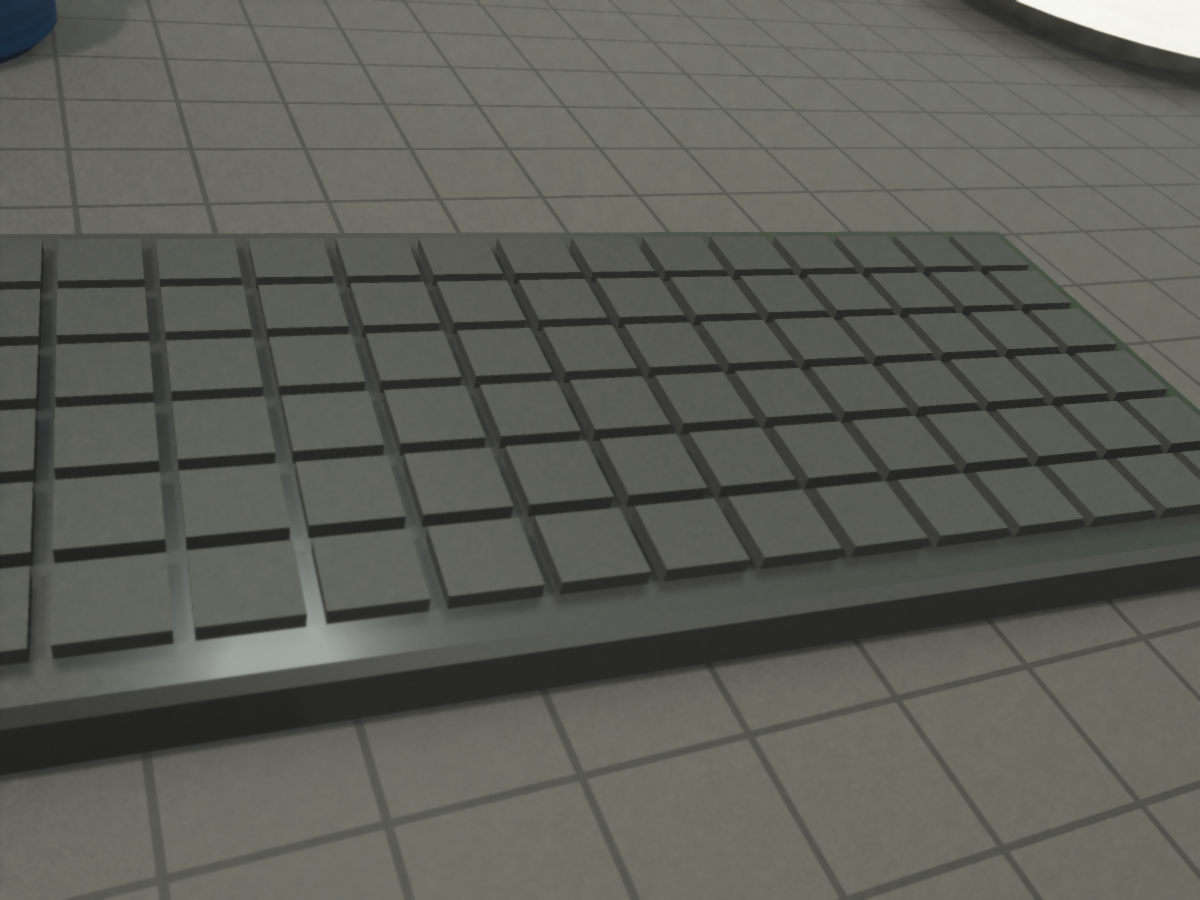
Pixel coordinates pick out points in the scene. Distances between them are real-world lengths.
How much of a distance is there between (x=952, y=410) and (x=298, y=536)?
0.145m

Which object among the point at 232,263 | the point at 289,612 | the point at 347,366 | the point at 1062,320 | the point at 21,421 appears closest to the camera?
the point at 289,612

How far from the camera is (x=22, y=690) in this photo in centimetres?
15.5

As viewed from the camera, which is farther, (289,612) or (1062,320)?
(1062,320)

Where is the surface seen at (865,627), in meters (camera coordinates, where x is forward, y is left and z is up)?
(0.208, -0.049, -0.033)

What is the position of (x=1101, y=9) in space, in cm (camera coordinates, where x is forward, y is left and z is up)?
(60.9, -27.0, 23.7)

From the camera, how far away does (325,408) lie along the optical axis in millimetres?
209

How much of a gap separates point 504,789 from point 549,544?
0.135 feet

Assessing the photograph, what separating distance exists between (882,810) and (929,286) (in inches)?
6.03

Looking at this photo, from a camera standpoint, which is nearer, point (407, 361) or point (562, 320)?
point (407, 361)

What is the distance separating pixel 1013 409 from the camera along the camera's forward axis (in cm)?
25.3

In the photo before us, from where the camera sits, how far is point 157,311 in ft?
0.746

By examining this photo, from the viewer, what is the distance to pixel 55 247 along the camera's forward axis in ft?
0.781

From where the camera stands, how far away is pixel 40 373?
206 millimetres

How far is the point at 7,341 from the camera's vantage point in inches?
8.21

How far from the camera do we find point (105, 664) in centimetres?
16.1

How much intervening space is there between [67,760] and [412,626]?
0.169 ft
